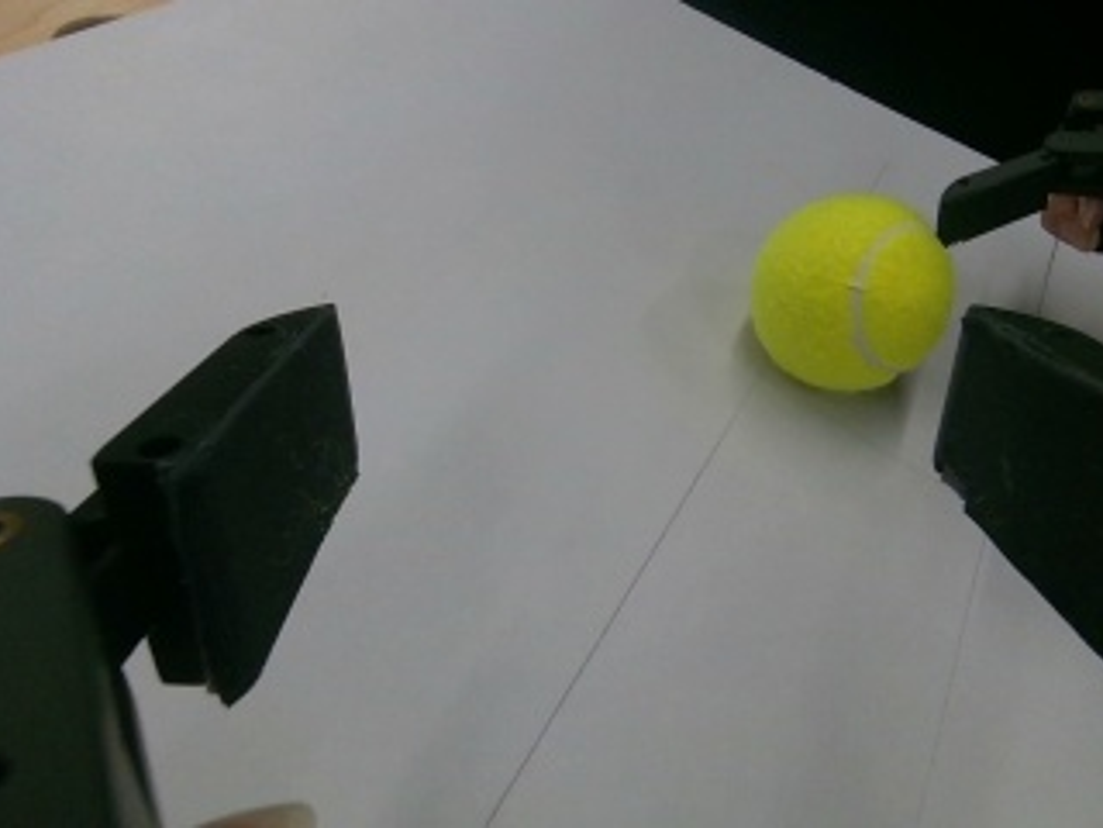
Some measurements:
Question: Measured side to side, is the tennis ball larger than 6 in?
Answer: nope

